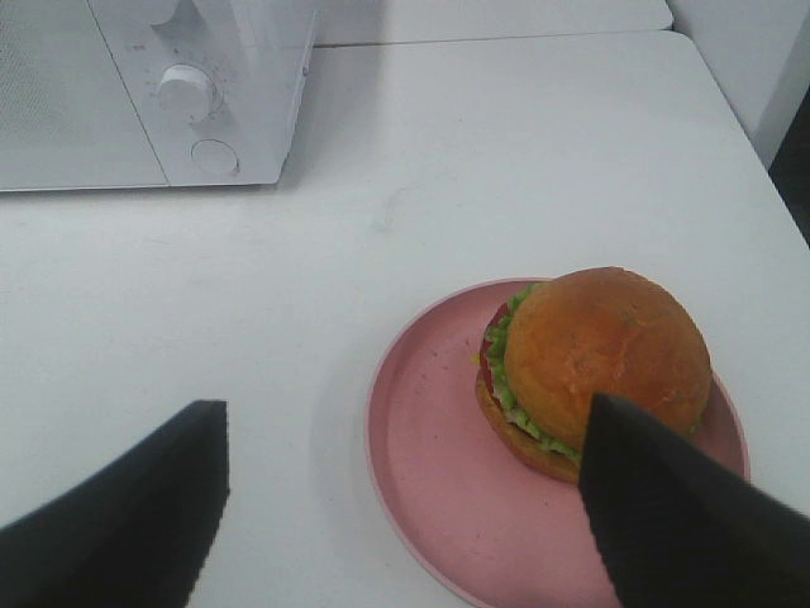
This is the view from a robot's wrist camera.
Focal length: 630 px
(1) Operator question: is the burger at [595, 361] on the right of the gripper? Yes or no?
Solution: Yes
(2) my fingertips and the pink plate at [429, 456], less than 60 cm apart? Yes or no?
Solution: Yes
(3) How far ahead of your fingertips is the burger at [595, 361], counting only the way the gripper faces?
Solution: The forward distance from the fingertips along the approach axis to the burger at [595, 361] is 6.5 in.
